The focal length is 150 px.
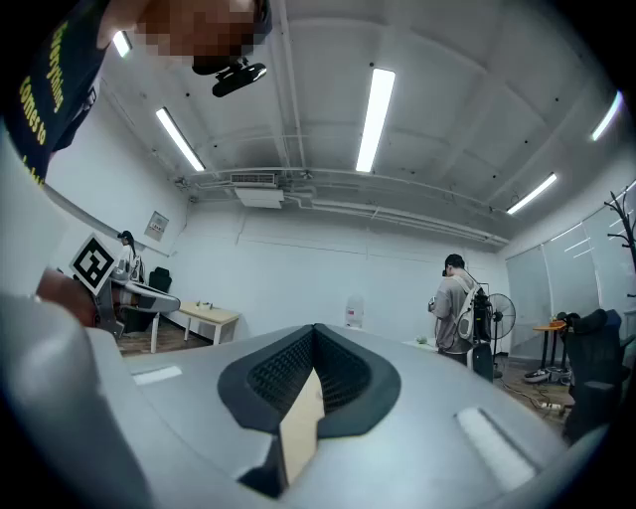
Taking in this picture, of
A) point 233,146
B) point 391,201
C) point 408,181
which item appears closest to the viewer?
point 408,181

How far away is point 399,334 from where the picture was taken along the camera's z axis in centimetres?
220.5

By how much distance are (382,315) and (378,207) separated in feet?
5.949

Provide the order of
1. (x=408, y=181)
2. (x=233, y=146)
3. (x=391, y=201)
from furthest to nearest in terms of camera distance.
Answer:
(x=391, y=201)
(x=233, y=146)
(x=408, y=181)

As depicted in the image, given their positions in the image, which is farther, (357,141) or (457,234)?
(457,234)

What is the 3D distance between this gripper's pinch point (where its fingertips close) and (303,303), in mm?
2456

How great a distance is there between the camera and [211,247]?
2.800m

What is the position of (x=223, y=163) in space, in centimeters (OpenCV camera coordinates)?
(-198.6, -185.9, 258.7)

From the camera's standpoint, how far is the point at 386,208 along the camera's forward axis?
233.0 centimetres

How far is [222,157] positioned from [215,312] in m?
2.863

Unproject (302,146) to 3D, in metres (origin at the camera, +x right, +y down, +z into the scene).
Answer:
(-0.242, -1.677, 2.103)

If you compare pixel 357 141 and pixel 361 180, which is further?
pixel 361 180

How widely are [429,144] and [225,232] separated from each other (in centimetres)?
427.3

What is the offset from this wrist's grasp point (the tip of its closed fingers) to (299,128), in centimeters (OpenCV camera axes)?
(-25.5, -183.0, 169.9)

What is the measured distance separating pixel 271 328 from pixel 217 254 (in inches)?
71.69

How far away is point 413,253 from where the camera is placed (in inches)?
106.56

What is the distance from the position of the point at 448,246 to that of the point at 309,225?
3.118m

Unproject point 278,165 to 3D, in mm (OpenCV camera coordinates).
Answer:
(-760, -1686, 2650)

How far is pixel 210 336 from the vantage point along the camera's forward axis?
2239 millimetres

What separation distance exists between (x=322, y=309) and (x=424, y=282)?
78.86 inches

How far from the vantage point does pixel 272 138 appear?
2099 millimetres

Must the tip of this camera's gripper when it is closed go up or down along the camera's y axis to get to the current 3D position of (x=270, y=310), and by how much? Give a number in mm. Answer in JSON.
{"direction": "down", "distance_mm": 931}

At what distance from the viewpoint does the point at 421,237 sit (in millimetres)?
2822

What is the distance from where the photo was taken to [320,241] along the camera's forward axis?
9.220ft

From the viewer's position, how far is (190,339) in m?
2.015

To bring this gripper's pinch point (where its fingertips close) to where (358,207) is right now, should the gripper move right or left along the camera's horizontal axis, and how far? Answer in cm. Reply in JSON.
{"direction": "right", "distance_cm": 67.6}

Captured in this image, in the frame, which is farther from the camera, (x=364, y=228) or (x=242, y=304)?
(x=364, y=228)
